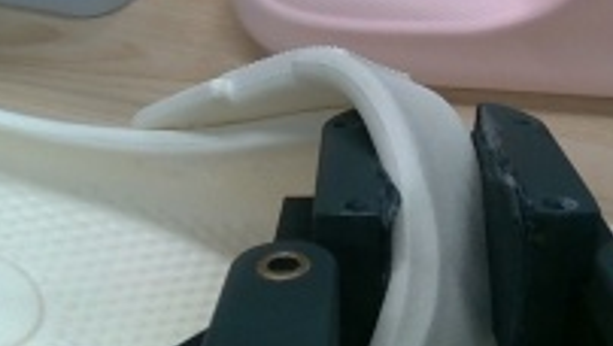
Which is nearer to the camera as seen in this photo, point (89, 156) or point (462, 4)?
point (89, 156)

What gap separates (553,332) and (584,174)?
150 millimetres

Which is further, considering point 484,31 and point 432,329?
point 484,31

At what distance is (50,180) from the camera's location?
7.14 inches

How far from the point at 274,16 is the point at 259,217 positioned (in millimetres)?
91

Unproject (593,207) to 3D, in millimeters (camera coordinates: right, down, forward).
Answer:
(33, 4, 73)

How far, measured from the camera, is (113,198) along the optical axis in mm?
180

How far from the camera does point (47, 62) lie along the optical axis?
26.7 centimetres

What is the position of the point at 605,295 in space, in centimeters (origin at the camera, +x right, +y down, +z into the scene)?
(3.1, 1.3, 6.7)

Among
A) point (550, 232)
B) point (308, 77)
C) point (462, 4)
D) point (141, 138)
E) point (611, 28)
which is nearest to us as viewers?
point (550, 232)

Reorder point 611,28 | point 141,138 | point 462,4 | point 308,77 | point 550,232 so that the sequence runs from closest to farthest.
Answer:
1. point 550,232
2. point 308,77
3. point 141,138
4. point 611,28
5. point 462,4

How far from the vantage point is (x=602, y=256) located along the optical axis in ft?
0.234

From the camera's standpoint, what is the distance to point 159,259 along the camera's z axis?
180 mm

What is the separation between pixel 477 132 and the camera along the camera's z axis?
103 mm

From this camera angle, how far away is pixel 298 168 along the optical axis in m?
0.150

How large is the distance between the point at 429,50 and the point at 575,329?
6.04 inches

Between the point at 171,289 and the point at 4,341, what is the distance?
0.042m

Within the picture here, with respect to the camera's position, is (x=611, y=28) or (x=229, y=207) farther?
(x=611, y=28)

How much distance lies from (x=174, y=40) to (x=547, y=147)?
0.657 ft

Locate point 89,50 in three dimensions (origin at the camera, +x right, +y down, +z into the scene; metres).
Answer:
(-0.085, -0.049, 0.267)

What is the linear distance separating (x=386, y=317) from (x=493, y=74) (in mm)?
159

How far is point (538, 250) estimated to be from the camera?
7.4cm

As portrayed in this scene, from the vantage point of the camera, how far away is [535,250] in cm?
7.4
